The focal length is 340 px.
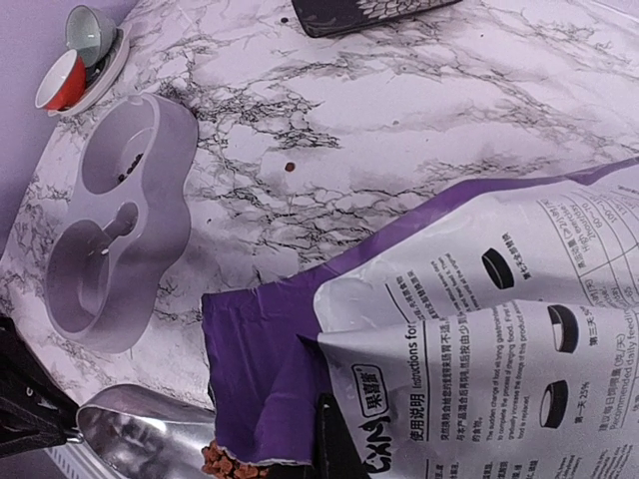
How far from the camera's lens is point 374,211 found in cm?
28.2

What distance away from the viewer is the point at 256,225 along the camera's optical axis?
31.0 centimetres

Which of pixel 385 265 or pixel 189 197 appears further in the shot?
pixel 189 197

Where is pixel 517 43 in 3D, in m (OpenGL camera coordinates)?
(0.220, 0.207, -0.282)

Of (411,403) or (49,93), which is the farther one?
(49,93)

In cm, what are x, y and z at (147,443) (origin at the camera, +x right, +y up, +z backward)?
(-7.9, -10.0, -13.3)

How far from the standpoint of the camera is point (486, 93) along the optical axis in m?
0.279

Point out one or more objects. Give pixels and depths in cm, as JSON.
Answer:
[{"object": "grey double bowl", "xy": [131, 221], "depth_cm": 31.3}, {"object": "scoop", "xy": [141, 434], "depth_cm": 13.2}]

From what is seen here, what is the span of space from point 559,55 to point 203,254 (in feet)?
1.403

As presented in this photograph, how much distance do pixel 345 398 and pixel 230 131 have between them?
1.022ft

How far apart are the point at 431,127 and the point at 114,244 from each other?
31.4 centimetres

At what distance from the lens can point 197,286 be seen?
0.312 metres

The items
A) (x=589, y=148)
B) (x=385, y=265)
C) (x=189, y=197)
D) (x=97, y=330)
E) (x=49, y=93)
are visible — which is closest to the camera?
(x=385, y=265)

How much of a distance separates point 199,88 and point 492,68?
13.28 inches

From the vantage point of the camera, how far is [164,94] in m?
0.406

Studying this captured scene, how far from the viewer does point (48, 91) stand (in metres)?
0.448

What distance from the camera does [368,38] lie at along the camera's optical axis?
13.14 inches

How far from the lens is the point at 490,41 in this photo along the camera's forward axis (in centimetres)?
29.1
